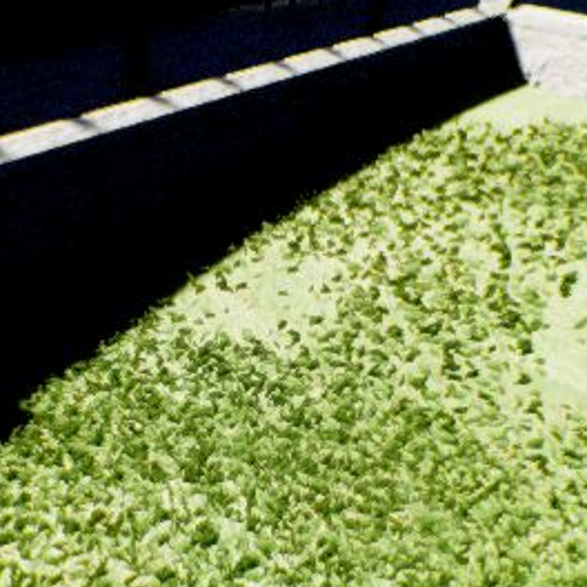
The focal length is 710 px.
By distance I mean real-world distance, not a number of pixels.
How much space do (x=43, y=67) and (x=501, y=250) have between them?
6.52 meters

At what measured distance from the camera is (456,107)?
9.37 m

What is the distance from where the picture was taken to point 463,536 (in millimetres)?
3924

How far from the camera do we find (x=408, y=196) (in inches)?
281

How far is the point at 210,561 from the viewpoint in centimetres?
376

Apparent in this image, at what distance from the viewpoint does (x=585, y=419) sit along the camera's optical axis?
4633 mm

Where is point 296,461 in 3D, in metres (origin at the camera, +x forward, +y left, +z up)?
(4.32, -0.01, -1.05)

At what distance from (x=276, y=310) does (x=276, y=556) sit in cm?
222

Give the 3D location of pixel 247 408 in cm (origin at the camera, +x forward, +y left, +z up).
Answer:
(467, 31, -78)

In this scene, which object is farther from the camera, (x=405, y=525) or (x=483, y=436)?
(x=483, y=436)

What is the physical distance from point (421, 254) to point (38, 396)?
11.2 ft

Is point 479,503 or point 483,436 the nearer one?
point 479,503

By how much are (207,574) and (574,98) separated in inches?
337

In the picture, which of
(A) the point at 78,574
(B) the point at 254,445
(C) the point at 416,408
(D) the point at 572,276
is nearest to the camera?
(A) the point at 78,574

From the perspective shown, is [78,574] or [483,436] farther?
[483,436]

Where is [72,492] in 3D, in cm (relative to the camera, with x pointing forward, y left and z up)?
(405, 132, -120)

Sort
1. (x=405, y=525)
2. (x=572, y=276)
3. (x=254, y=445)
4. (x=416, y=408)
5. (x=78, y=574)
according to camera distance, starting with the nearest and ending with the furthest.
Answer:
1. (x=78, y=574)
2. (x=405, y=525)
3. (x=254, y=445)
4. (x=416, y=408)
5. (x=572, y=276)

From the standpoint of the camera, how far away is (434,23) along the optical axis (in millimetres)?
9119

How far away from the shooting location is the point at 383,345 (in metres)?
5.27

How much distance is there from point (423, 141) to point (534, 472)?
4720 millimetres

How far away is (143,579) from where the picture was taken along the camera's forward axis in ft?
12.1

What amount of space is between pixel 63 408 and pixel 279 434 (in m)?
1.48

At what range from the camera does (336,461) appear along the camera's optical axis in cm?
433
